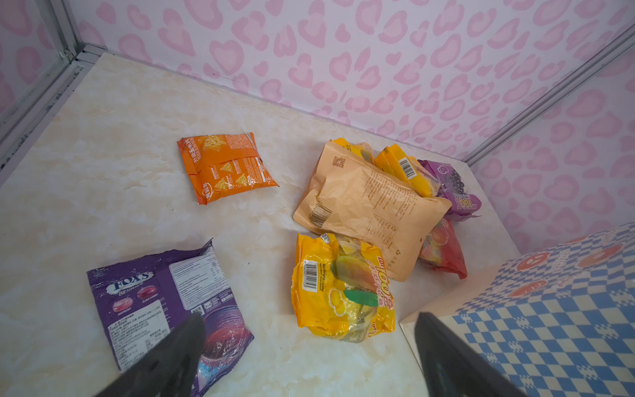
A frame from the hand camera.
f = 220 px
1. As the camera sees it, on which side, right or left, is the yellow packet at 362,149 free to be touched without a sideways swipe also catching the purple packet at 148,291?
Right.
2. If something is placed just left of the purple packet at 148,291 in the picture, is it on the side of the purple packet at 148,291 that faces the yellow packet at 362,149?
No.
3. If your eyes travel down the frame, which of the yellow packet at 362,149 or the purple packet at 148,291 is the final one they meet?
The purple packet.
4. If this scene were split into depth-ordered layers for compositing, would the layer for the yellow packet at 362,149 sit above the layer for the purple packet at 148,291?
No.
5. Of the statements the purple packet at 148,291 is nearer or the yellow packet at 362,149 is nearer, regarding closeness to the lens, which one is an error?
The yellow packet is nearer.
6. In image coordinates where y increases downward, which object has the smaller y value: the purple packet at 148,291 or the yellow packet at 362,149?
The yellow packet.
